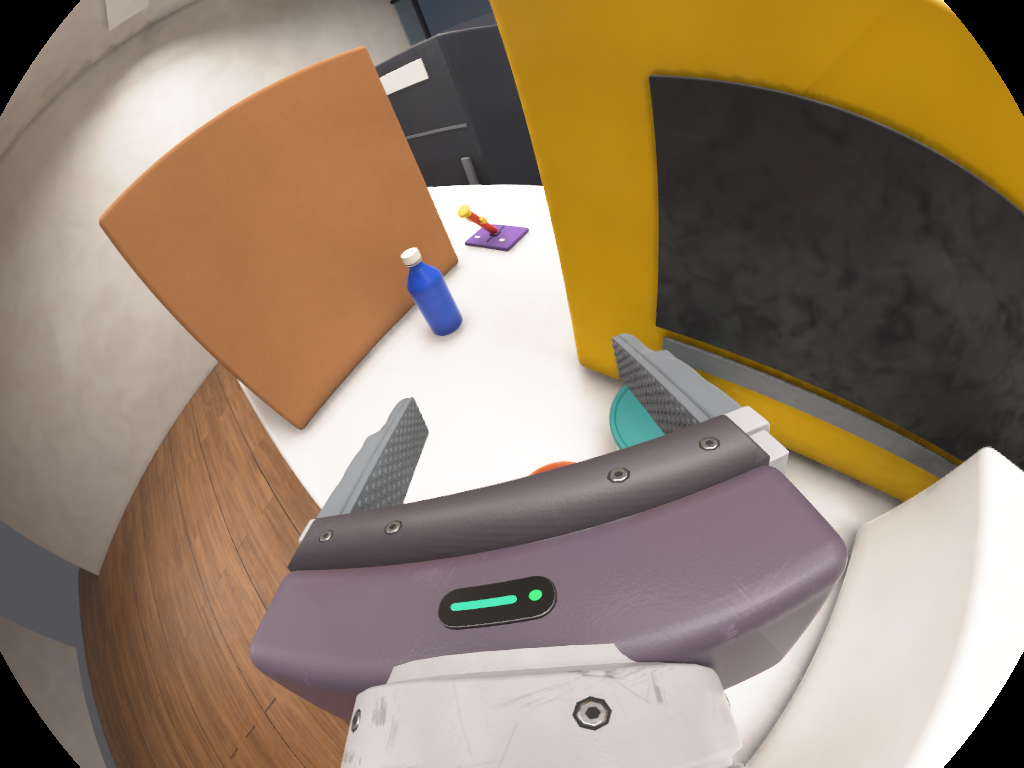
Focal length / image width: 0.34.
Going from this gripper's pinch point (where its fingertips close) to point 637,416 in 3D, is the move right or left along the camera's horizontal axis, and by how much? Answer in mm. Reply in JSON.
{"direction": "right", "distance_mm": 127}

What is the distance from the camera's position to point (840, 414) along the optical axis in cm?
22.6

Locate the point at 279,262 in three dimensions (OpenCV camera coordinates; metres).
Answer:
(-0.346, -0.181, 0.416)

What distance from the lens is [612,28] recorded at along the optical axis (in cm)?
12.7

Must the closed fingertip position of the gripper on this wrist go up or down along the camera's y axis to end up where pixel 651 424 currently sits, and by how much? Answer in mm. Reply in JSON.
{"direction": "down", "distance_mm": 40}

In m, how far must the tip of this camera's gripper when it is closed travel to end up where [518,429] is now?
0.266

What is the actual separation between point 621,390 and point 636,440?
2.40 inches

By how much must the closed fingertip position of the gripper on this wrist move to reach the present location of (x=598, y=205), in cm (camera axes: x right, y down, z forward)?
(6.9, -14.9, 7.0)

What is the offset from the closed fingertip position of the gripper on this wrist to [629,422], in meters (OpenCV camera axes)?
(0.118, 0.038, 0.156)

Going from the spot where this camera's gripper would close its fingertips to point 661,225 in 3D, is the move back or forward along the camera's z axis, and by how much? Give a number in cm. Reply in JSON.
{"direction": "forward", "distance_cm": 4.4}

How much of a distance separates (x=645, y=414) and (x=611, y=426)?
3.9cm

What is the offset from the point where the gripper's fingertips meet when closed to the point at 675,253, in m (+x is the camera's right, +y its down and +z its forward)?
(0.127, -0.105, 0.056)

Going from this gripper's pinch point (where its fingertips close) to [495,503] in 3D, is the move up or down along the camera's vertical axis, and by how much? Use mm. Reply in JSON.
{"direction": "down", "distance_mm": 23}

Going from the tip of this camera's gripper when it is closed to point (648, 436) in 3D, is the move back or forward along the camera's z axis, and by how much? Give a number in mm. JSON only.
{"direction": "forward", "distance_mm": 141}

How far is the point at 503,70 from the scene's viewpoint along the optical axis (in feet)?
3.308

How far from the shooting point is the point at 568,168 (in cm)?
24.1

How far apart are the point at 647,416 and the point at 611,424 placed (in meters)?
0.039

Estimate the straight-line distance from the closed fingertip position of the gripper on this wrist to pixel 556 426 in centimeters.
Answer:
25.9

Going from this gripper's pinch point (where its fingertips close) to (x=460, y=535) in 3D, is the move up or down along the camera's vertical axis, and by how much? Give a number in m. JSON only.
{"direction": "down", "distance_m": 0.028}

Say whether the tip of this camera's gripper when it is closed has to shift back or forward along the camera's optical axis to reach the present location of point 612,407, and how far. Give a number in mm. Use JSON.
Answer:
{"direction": "forward", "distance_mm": 169}
